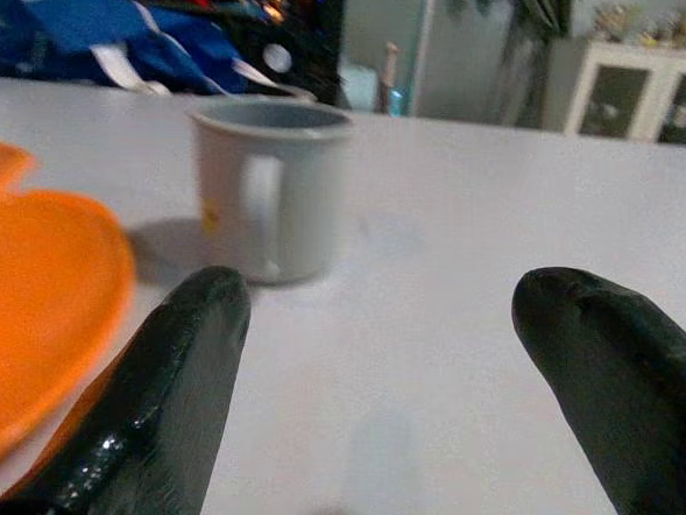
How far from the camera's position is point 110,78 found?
0.736 m

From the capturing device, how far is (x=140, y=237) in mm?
282

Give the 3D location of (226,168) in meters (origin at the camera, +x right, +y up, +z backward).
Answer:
(-0.055, 0.042, -0.221)

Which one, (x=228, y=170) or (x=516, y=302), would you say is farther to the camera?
(x=228, y=170)

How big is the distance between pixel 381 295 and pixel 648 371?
0.621 ft

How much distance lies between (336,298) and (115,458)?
0.629ft

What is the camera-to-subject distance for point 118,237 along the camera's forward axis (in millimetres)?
236

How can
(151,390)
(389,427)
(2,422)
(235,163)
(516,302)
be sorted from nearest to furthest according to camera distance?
(151,390) → (516,302) → (2,422) → (389,427) → (235,163)

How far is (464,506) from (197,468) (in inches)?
4.12

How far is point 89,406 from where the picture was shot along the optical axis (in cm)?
6.0

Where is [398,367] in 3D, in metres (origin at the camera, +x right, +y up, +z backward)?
(0.024, -0.047, -0.201)

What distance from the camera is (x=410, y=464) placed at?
15.8cm

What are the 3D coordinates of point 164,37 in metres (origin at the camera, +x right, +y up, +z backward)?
(-0.293, 0.361, -0.771)

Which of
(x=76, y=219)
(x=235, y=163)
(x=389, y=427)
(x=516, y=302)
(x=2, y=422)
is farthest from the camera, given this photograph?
(x=76, y=219)

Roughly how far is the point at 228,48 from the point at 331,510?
33.53 inches

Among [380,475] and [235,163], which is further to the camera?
[235,163]

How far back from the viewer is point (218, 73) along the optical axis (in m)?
0.822

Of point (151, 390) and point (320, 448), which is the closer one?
point (151, 390)

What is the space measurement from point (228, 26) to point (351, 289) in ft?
2.795

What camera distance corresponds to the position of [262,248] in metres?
0.227

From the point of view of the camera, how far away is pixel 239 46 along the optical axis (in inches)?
36.79

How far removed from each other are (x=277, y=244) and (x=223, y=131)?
0.190 ft

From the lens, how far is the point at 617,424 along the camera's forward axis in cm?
7.2
